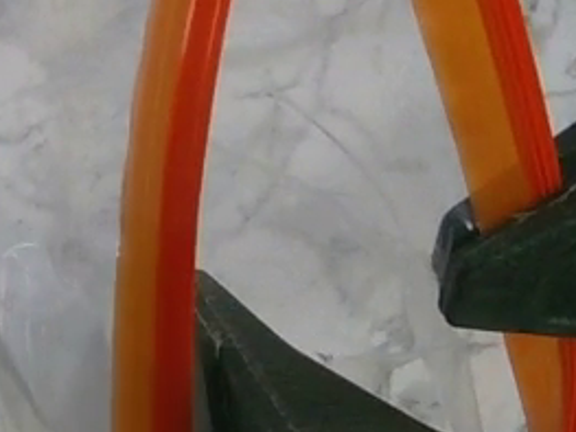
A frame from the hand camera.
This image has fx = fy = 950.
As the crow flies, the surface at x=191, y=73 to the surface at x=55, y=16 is 264 millimetres.
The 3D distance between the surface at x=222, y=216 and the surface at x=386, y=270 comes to 76 millimetres.
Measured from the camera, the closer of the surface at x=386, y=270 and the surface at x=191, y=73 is the surface at x=191, y=73.
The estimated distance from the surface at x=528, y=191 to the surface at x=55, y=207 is 236 millimetres.
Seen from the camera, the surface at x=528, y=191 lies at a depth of 149 millimetres.
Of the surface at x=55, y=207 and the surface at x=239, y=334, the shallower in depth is the surface at x=239, y=334.
